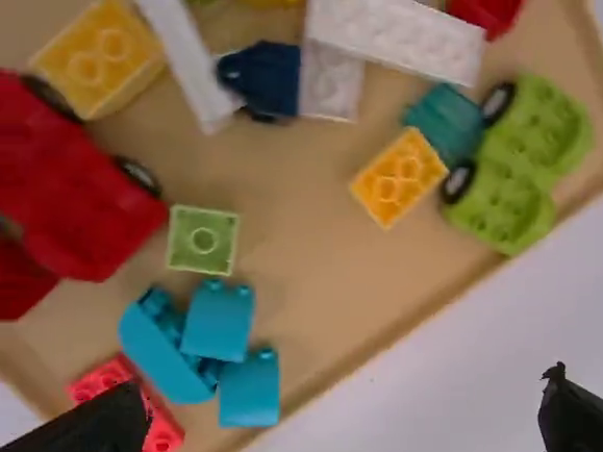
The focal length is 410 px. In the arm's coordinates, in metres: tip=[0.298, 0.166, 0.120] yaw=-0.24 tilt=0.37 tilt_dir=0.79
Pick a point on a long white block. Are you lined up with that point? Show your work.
Long white block: pixel (398, 35)
Going straight down, the gripper lands at: (294, 277)
Gap right in the image ≈ 0.053 m
Gap up in the image ≈ 0.127 m
Image right, in the arm's axes = (cos(yaw), sin(yaw)) = (cos(-0.24), sin(-0.24)) = (0.971, -0.238)
Image up, in the arm's axes = (-sin(yaw), cos(yaw)) = (0.238, 0.971)
Move = gap right × image right + gap up × image up = 0.053 × (0.971, -0.238) + 0.127 × (0.238, 0.971) = (0.082, 0.111) m
New position = tip + move = (0.298, 0.166) + (0.082, 0.111) = (0.380, 0.277) m
Length of the move = √(0.082² + 0.111²) = 0.138 m
Lined up (within 0.02 m)? 0.138 ≥ 0.02, so no
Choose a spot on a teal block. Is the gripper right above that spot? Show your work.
Teal block: pixel (443, 124)
Going straight down, the gripper lands at: (294, 277)
Gap right in the image ≈ 0.082 m
Gap up in the image ≈ 0.086 m
Image right, in the arm's axes = (cos(yaw), sin(yaw)) = (cos(-0.24), sin(-0.24)) = (0.971, -0.238)
Image up, in the arm's axes = (-sin(yaw), cos(yaw)) = (0.238, 0.971)
Move = gap right × image right + gap up × image up = 0.082 × (0.971, -0.238) + 0.086 × (0.238, 0.971) = (0.100, 0.064) m
New position = tip + move = (0.298, 0.166) + (0.100, 0.064) = (0.398, 0.230) m
Length of the move = √(0.100² + 0.064²) = 0.119 m
Lined up (within 0.02 m)? 0.119 ≥ 0.02, so no
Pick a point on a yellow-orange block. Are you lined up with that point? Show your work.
Yellow-orange block: pixel (398, 177)
Going straight down, the gripper lands at: (294, 277)
Gap right in the image ≈ 0.055 m
Gap up in the image ≈ 0.057 m
Image right, in the arm's axes = (cos(yaw), sin(yaw)) = (cos(-0.24), sin(-0.24)) = (0.971, -0.238)
Image up, in the arm's axes = (-sin(yaw), cos(yaw)) = (0.238, 0.971)
Move = gap right × image right + gap up × image up = 0.055 × (0.971, -0.238) + 0.057 × (0.238, 0.971) = (0.067, 0.042) m
New position = tip + move = (0.298, 0.166) + (0.067, 0.042) = (0.365, 0.208) m
Length of the move = √(0.067² + 0.042²) = 0.079 m
Lined up (within 0.02 m)? 0.079 ≥ 0.02, so no
